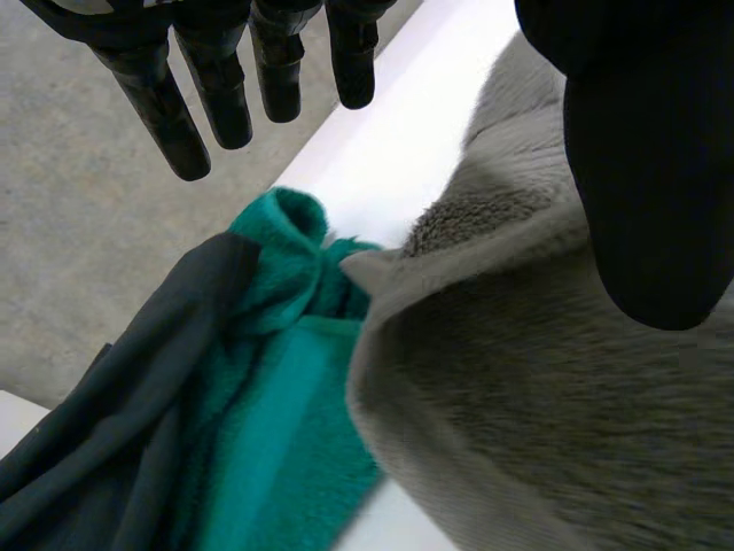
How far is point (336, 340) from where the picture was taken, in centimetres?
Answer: 19.4 centimetres
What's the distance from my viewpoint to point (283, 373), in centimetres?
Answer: 20.6 centimetres
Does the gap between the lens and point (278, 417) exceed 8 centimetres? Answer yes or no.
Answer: Yes
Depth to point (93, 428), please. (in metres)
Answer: 0.193 metres
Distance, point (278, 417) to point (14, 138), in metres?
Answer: 0.504 metres
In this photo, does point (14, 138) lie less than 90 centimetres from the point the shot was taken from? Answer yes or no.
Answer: Yes
